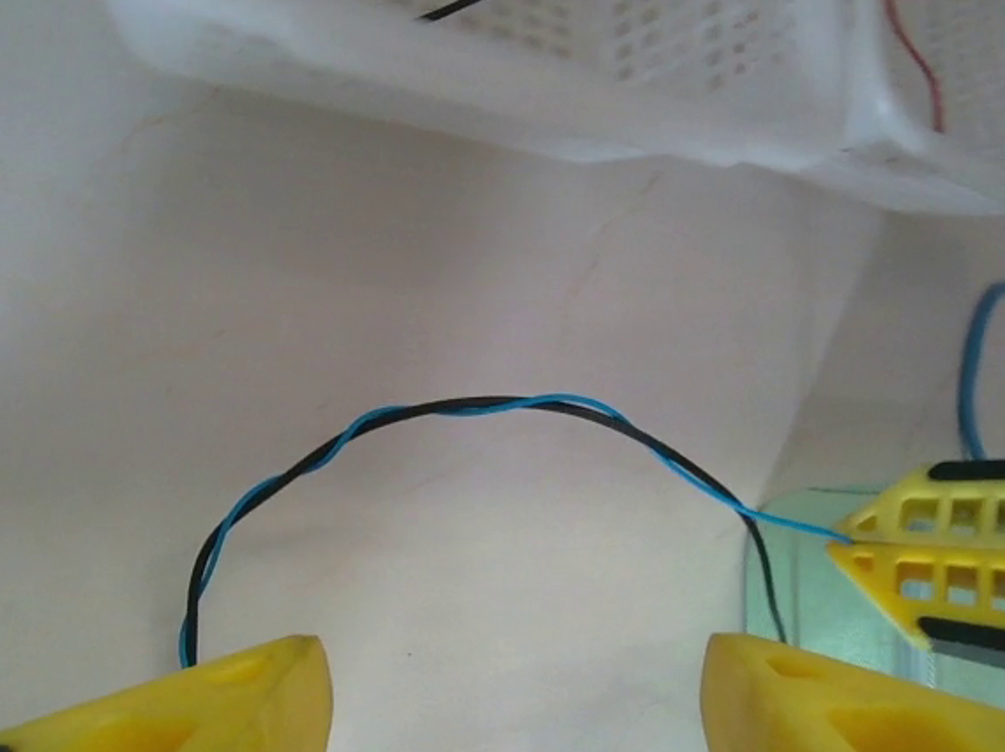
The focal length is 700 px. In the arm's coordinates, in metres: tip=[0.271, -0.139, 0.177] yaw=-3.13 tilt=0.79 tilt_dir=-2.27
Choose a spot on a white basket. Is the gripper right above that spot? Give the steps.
White basket: pixel (795, 82)
Going straight down, the gripper lands at: (248, 572)
Offset right in the picture ≈ 0.164 m
Offset up in the picture ≈ 0.173 m
Picture right, in the arm's axes = (cos(yaw), sin(yaw)) = (cos(-3.13), sin(-3.13)) = (-1.000, -0.012)
Picture up, in the arm's axes = (-sin(yaw), cos(yaw)) = (0.012, -1.000)
Move = offset right · picture right + offset up · picture up = 0.164 · (-1.000, -0.012) + 0.173 · (0.012, -1.000) = (-0.162, -0.175) m
New position = tip + move = (0.271, -0.139) + (-0.162, -0.175) = (0.109, -0.314) m
Length of the move = √((-0.162)² + (-0.175)²) = 0.238 m
Lined up (within 0.02 m)? 0.238 ≥ 0.02, so no
